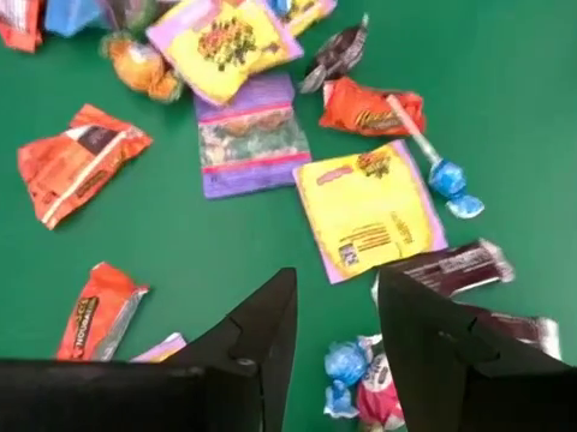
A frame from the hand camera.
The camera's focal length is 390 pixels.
### Camera-to-yellow packet at 368,211 range in cm?
Roughly 24.6 cm.

### What is the Euclidean distance between the purple packet at 250,143 and the yellow packet at 368,211 in cm?
Roughly 9.1 cm.

### Okay, how far behind the purple packet at 250,143 does pixel 427,40 sit in cm?
Roughly 5.0 cm.

### How much distance lies between pixel 447,210 and pixel 427,40, point to point in cm?
Roughly 15.0 cm.

### Next, the distance between pixel 570,329 and pixel 295,256. Use cm.
Roughly 17.7 cm.

### How far is pixel 201,97 away from pixel 142,150 in cm?
Roughly 5.4 cm.

